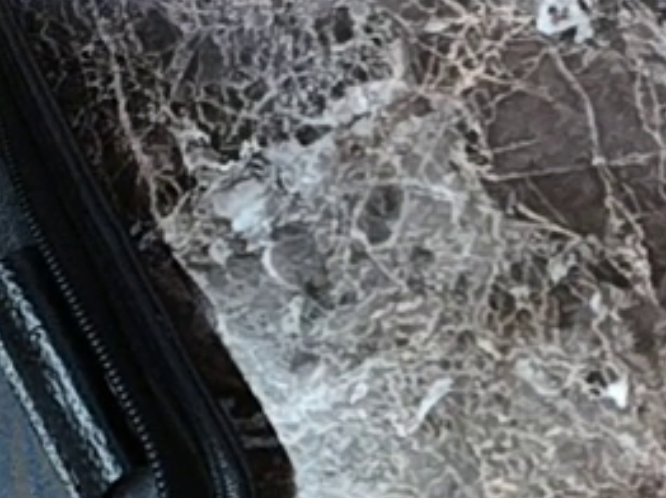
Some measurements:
Question: What is the direct line distance between point <486, 186> and point <214, 303> in centimetres? No need to be exact.
Answer: 6 centimeters.

Question: Is point <611, 128> less than 8 centimeters out from the lens?
Answer: Nope.

Question: Find the distance between point <214, 303> and the camera. [centimetres] No need to be exact.
Answer: 17 centimeters.

Question: Which has the larger distance to the camera, point <92, 417> or point <95, 72>?
Answer: Point <95, 72>.

Question: Say the depth of point <486, 186>. [centimetres] No need to be exact.
Answer: 15 centimeters.

Question: How far are point <242, 222> and point <92, 417> from each other in centimetres? No need to be exact.
Answer: 5 centimeters.

